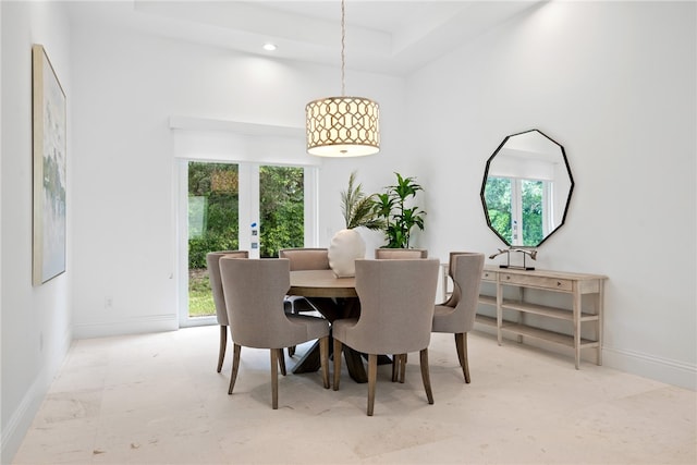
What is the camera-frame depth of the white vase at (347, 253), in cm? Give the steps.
Edges: (346, 229), (346, 277)
Real span across the line of sight ≈ 34.2 cm
Span in pixels = 277 - 229 = 48 px
Focal length ≈ 460 px
Distance from the camera = focal length * real span / span in pixels = 460 * 34.2 / 48 = 327.8 cm
